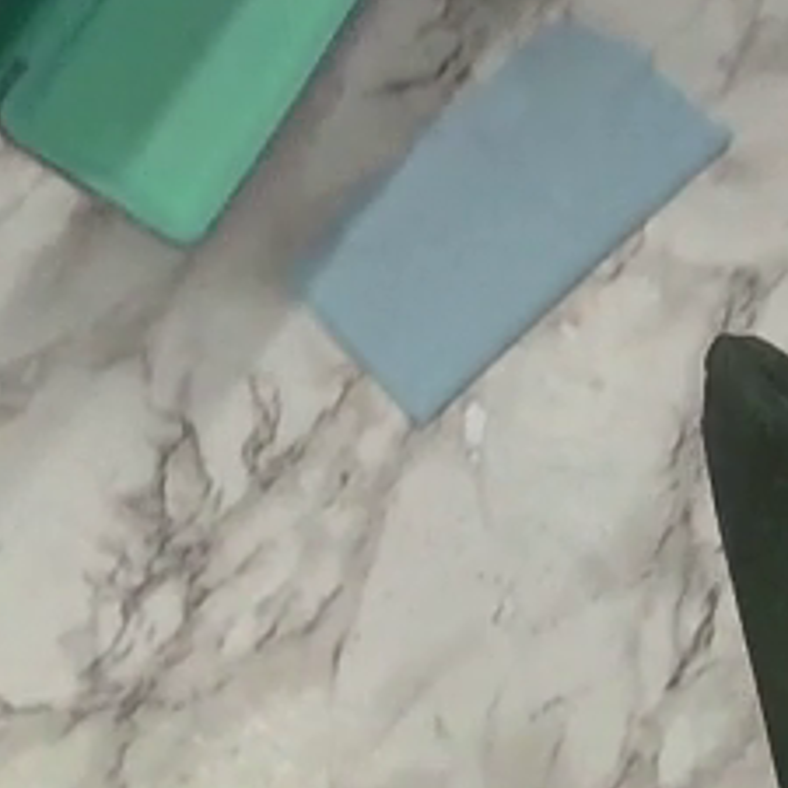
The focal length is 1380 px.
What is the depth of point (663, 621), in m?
0.382
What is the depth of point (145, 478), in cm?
41.3
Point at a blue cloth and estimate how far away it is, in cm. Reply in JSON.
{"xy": [548, 159], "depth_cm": 44.4}
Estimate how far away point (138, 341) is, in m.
0.431
